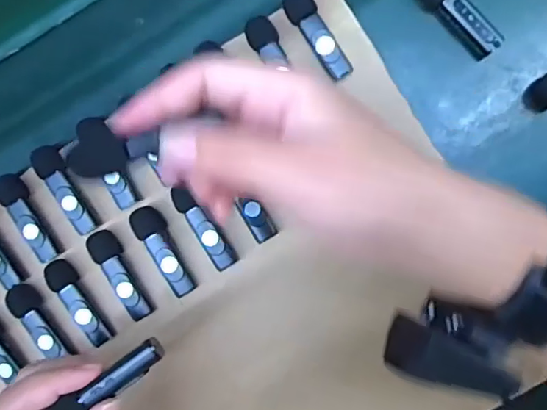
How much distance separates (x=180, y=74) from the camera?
8.49 inches

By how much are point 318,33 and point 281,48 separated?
0.026 meters

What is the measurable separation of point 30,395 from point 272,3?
277 millimetres

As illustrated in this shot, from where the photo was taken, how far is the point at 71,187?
0.356 metres

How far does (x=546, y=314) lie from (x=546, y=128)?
164mm

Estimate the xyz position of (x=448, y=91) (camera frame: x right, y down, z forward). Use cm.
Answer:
(11.6, -7.5, 35.5)

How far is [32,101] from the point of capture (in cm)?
37.1

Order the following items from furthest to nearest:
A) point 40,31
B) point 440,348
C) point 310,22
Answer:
point 40,31
point 310,22
point 440,348

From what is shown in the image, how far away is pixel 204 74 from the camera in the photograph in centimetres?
21.8

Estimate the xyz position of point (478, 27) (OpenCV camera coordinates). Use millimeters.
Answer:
(131, -113, 343)

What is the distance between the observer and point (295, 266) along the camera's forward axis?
362mm

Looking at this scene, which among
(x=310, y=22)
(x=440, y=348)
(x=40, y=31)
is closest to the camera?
(x=440, y=348)

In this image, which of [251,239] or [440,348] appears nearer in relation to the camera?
[440,348]

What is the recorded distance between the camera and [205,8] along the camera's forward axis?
0.368m

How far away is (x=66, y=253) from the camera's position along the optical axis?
36.5 cm

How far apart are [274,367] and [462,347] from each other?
141 millimetres

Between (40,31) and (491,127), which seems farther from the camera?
(40,31)

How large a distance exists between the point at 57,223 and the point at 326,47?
0.214 m

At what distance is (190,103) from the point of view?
0.726 ft

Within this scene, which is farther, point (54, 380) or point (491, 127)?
point (491, 127)

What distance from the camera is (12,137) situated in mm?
374

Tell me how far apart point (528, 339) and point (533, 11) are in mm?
225

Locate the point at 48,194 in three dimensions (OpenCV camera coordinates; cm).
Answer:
(-15.1, -0.7, 36.1)
